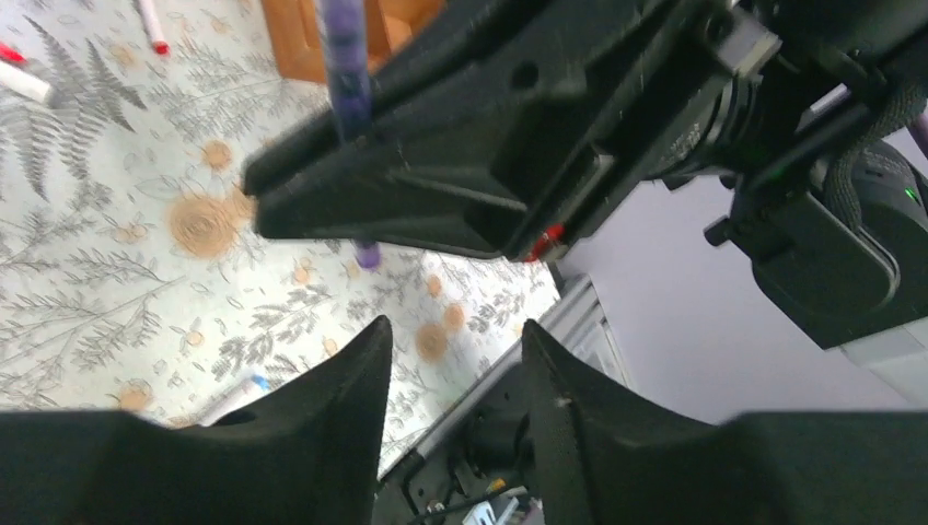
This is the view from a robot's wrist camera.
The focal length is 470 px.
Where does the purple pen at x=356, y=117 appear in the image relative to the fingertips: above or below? above
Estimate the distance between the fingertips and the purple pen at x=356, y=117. 0.070 m
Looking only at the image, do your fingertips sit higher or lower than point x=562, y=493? higher
